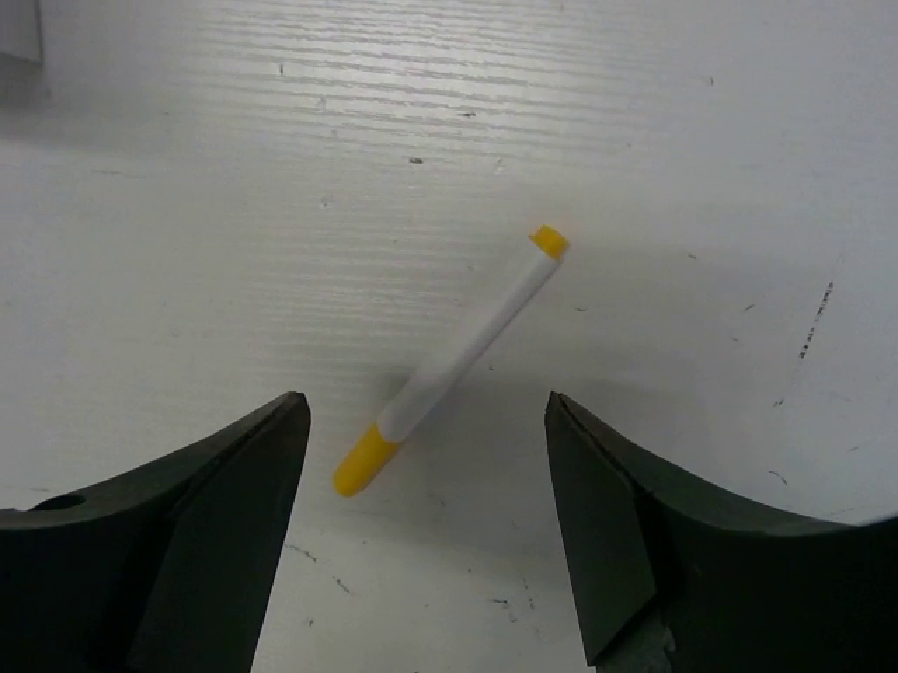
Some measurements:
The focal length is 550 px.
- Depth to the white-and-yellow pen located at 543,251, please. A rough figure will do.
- About 18cm
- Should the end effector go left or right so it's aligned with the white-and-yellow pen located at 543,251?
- Right
